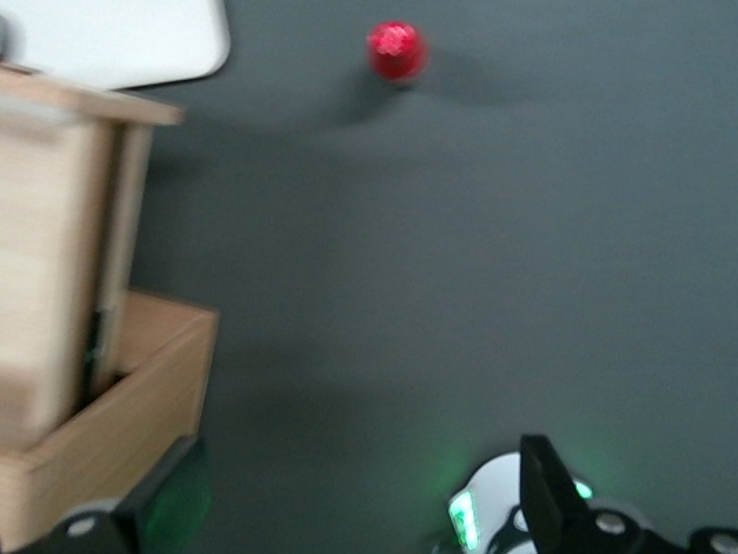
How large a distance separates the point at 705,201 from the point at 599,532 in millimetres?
636

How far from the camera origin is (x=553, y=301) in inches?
25.44

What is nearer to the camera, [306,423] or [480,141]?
[480,141]

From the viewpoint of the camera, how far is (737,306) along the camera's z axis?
2.078 feet

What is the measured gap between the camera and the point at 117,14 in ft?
1.941

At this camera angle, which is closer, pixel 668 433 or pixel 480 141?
pixel 480 141

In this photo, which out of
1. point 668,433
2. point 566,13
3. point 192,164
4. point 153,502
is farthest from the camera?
point 668,433

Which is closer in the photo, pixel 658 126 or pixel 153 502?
pixel 153 502

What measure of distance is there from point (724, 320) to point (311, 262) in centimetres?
51.8

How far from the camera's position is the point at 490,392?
68.3 cm

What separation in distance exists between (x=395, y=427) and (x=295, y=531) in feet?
0.706

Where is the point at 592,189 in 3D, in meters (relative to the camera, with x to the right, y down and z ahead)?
(0.262, -0.103, 0.607)

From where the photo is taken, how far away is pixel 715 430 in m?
0.670

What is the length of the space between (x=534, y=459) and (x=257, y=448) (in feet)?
2.153

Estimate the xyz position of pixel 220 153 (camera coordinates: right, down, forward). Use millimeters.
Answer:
(-173, -144, 623)

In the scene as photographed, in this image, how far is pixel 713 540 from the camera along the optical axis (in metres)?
0.089

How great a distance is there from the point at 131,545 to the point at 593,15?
632 millimetres

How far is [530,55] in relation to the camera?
57.2 cm

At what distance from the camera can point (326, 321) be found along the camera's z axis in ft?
2.203

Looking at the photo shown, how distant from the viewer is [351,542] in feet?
2.477

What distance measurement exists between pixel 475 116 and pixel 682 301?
34.3cm

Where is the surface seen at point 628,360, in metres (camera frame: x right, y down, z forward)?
(0.328, 0.106, 0.659)

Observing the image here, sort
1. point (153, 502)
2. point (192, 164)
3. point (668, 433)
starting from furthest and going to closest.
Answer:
point (668, 433)
point (192, 164)
point (153, 502)
